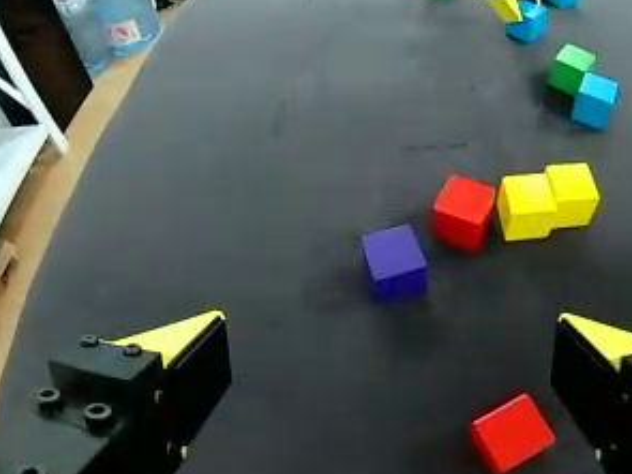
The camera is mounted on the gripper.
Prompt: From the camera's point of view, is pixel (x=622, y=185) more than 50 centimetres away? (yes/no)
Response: no

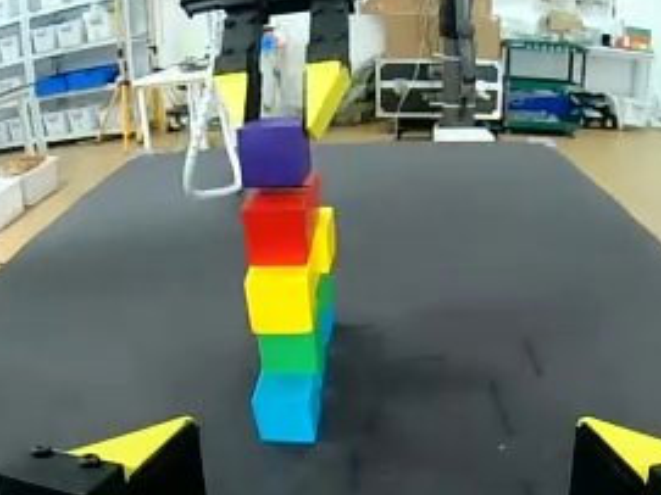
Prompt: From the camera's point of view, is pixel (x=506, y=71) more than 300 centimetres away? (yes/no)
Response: yes

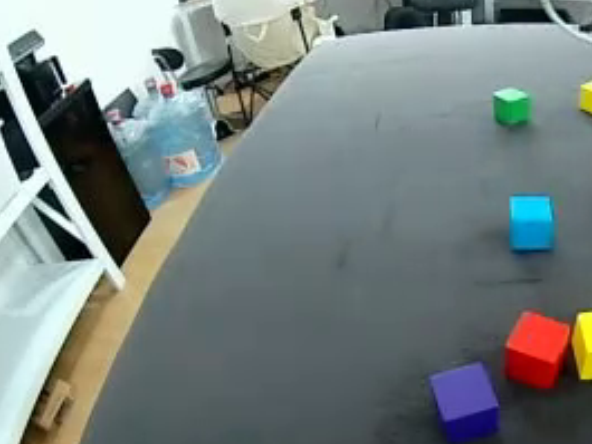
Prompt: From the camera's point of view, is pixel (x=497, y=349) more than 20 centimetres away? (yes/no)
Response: yes

